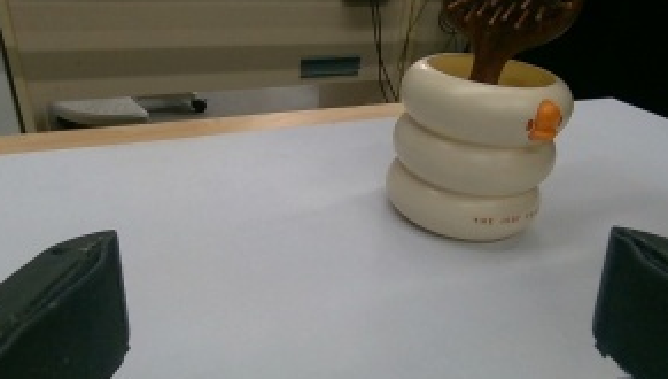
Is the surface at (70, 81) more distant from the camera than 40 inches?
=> yes
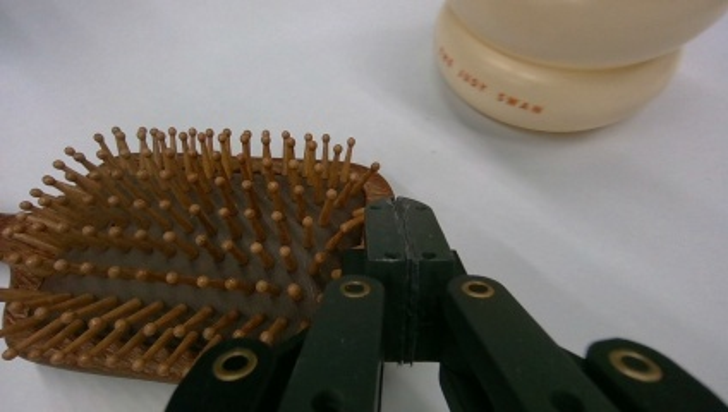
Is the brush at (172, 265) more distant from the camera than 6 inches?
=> no
